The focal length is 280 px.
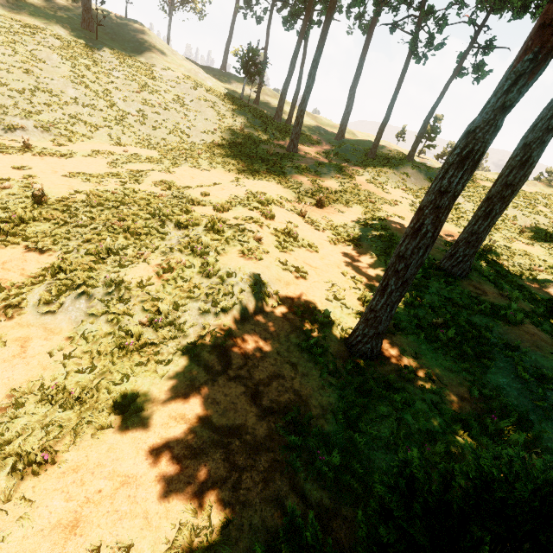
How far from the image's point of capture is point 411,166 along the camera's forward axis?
25.9 metres

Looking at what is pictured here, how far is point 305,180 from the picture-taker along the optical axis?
62.5 feet

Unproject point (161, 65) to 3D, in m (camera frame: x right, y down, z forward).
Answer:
(-12.35, -22.61, 29.59)

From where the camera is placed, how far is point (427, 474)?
2.36m

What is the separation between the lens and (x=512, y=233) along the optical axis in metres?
18.0

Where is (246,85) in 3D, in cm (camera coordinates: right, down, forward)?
(-483, -3090, 4484)

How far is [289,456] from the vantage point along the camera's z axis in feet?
15.3

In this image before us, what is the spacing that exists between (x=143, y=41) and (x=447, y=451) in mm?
46901

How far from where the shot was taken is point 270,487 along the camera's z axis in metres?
4.25

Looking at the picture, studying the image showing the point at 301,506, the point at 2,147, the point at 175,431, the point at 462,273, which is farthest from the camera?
the point at 2,147

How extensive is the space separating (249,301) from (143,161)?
51.9 ft

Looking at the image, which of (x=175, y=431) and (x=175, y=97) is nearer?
(x=175, y=431)

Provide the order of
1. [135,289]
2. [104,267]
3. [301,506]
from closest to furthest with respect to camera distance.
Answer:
[301,506] → [135,289] → [104,267]

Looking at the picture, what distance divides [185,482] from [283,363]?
2862 mm

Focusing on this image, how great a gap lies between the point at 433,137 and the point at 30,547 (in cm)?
5173

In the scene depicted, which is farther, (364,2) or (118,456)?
(364,2)

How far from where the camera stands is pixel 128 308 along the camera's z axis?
6.93 metres

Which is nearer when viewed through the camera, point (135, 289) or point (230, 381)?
point (230, 381)

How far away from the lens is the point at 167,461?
13.8 feet

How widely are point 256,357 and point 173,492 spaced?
282 cm

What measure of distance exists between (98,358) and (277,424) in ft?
12.9

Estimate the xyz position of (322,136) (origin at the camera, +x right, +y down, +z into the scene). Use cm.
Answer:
(653, -1970, 3903)

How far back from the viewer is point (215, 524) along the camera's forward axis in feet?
12.3
